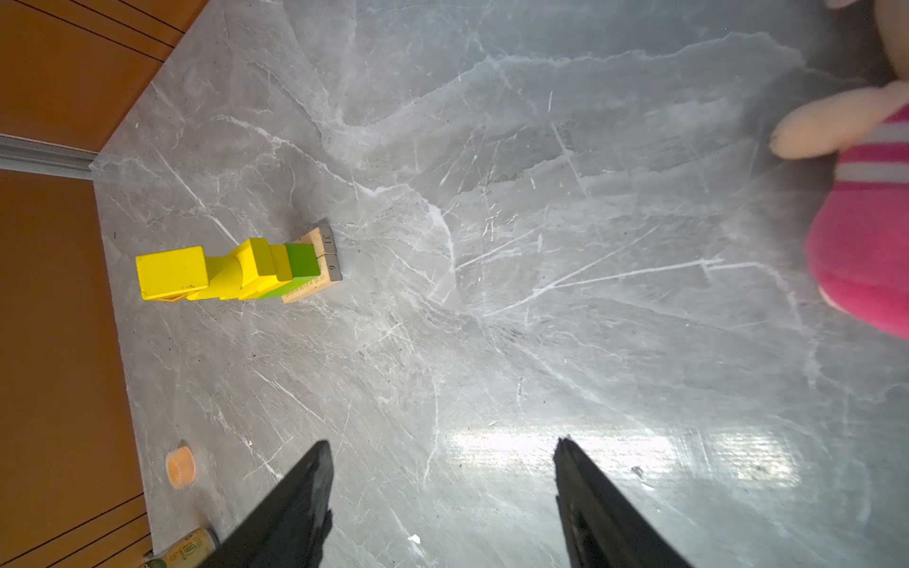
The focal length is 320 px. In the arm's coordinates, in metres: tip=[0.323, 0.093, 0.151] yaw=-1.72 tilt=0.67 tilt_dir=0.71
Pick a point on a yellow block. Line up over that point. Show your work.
Yellow block: pixel (172, 273)
Where the gripper would land: (547, 346)
Error right in the image ≈ -0.218 m
Error up in the image ≈ 0.047 m
Image right, in the arm's axes = (cos(yaw), sin(yaw)) = (cos(-1.72), sin(-1.72)) = (-0.149, -0.989)
Image up, in the arm's axes = (-sin(yaw), cos(yaw)) = (0.989, -0.149)
Move = error right * image right + error up * image up = -0.218 * (-0.149, -0.989) + 0.047 * (0.989, -0.149) = (0.079, 0.209) m
New position = tip + move = (0.323, 0.093) + (0.079, 0.209) = (0.402, 0.302) m
Distance to move = sqrt(0.079^2 + 0.209^2) = 0.223 m
Lined up before moving (within 0.02 m)? 0.223 >= 0.02, so no
